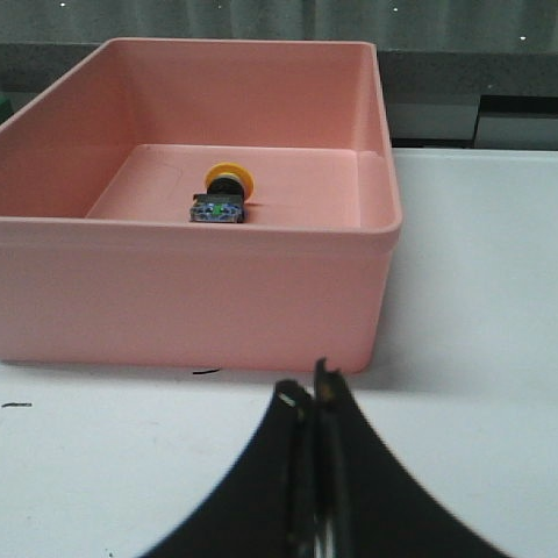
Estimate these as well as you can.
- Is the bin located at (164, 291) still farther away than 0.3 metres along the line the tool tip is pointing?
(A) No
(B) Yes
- (A) No
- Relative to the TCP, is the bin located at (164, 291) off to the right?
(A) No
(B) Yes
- (A) No
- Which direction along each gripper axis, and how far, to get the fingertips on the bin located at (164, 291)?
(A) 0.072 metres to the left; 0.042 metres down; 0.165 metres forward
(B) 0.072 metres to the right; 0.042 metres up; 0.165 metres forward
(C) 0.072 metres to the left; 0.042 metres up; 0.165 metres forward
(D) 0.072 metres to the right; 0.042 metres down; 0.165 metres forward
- (A) 0.072 metres to the left; 0.042 metres down; 0.165 metres forward
